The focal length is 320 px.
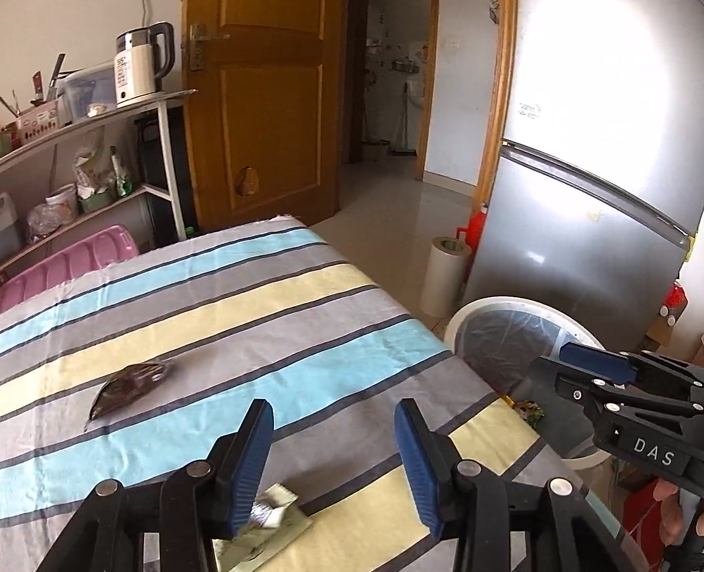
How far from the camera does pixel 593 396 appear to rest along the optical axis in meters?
0.117

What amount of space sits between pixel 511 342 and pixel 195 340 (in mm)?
392

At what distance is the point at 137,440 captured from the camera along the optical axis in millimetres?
156

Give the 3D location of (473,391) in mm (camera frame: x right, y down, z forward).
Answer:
(89, 74, 212)

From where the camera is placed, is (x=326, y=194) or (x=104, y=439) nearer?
(x=104, y=439)

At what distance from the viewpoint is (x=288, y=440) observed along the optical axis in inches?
6.84

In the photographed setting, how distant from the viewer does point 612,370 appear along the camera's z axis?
15.0cm

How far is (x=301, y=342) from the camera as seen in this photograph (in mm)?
243

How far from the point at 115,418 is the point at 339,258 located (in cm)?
26.9

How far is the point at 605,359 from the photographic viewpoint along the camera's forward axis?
6.12 inches

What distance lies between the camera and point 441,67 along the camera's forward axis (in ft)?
6.386

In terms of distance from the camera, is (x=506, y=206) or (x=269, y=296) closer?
(x=269, y=296)

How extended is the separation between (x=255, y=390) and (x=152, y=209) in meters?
1.239

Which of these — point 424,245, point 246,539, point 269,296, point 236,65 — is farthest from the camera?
point 424,245

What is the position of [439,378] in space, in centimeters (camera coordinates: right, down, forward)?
(6.4, 6.6, 22.1)

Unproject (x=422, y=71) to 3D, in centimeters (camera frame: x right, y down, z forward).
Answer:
(80.6, -244.5, 299.9)

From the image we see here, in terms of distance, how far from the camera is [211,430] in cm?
17.3

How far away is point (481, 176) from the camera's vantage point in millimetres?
1144

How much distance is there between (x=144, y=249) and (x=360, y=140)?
7.480 feet

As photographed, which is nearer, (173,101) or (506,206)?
(506,206)

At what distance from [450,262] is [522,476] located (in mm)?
837

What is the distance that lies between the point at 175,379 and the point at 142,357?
0.143 ft

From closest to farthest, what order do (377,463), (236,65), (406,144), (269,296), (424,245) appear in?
(377,463)
(269,296)
(236,65)
(424,245)
(406,144)
